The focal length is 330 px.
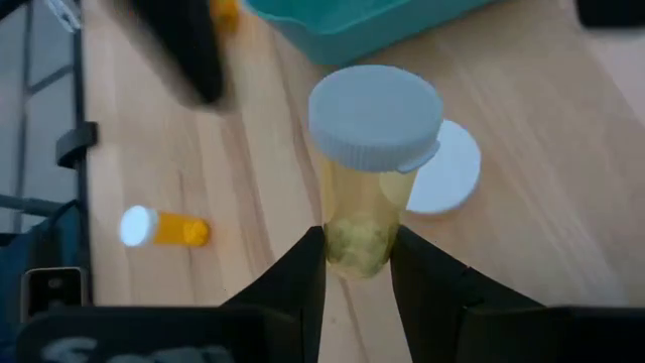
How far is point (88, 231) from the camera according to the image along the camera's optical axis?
31.0cm

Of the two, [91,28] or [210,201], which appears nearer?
[210,201]

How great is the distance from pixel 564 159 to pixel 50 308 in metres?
0.378

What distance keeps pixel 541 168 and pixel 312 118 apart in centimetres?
18.0

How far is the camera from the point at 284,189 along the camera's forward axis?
9.60 inches

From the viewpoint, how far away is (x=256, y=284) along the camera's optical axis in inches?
2.64

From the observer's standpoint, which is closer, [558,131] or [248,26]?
[558,131]

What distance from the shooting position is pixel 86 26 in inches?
15.23

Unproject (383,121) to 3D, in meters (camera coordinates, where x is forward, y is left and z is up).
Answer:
(0.060, -0.011, 0.011)

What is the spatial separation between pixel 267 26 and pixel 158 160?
0.508 ft

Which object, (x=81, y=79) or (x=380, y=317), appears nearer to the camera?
(x=380, y=317)

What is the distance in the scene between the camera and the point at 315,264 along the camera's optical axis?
0.077 meters

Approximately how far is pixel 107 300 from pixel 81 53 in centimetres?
28.7

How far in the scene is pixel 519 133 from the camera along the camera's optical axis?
19.6 cm

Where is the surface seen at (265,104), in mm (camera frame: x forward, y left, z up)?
(267, 48, 64)

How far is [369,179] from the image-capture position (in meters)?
0.068

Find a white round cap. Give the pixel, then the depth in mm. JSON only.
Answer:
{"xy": [375, 116], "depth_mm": 61}

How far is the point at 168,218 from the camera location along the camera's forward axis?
22.5 centimetres
